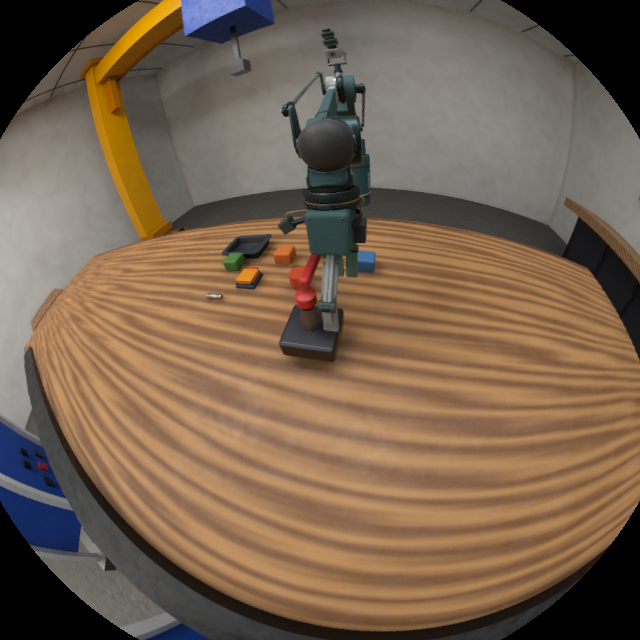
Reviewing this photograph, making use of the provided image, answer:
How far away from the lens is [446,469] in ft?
0.901

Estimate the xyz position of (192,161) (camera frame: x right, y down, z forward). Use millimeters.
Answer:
(-2987, -3713, 3644)

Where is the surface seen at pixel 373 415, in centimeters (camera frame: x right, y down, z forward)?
(9.6, 17.1, 36.5)

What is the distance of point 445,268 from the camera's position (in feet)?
2.001

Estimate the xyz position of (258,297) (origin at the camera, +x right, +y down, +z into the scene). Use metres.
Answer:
(-0.173, -0.063, 0.606)

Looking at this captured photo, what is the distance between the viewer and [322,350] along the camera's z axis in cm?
39.4

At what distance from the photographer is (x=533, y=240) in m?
2.196

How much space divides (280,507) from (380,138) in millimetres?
4453

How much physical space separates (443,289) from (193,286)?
809 mm

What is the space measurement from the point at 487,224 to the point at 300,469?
378.2cm

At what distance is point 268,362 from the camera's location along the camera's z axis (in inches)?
18.24

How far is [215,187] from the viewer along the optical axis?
4.171 m

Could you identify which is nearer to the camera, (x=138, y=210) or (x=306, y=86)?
(x=306, y=86)

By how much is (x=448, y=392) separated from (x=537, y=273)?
71.9 cm

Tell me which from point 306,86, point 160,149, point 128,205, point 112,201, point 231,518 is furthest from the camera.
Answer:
point 160,149

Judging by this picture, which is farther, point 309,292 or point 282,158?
point 282,158

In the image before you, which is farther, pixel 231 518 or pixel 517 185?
pixel 517 185

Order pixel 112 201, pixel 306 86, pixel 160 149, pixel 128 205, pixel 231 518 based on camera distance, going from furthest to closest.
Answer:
pixel 160 149
pixel 112 201
pixel 128 205
pixel 306 86
pixel 231 518

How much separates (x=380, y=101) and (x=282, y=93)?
1720 mm

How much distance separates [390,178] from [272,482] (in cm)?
445.8

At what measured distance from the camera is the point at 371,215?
2.707 m

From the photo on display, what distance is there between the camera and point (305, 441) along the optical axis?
34.7 centimetres

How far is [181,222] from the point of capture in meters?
3.873
